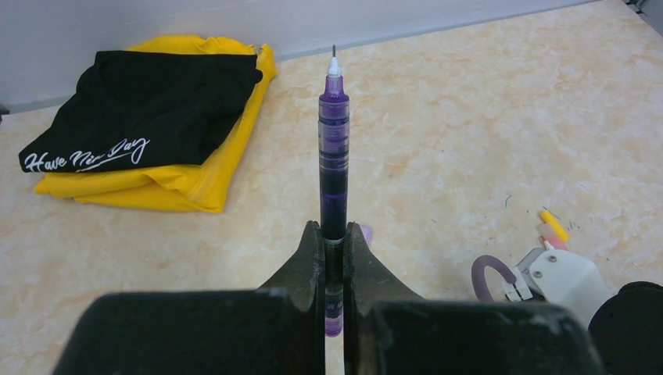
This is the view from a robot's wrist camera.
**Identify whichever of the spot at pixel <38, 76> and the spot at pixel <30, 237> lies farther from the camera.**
spot at pixel <38, 76>

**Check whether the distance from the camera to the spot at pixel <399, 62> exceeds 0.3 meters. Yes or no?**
Yes

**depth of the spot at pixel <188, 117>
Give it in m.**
0.384

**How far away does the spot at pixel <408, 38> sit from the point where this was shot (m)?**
0.596

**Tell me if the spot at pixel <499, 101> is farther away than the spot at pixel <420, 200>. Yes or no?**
Yes

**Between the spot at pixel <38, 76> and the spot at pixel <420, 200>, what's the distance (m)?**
0.618

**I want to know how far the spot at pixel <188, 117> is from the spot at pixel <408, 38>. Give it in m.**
0.409

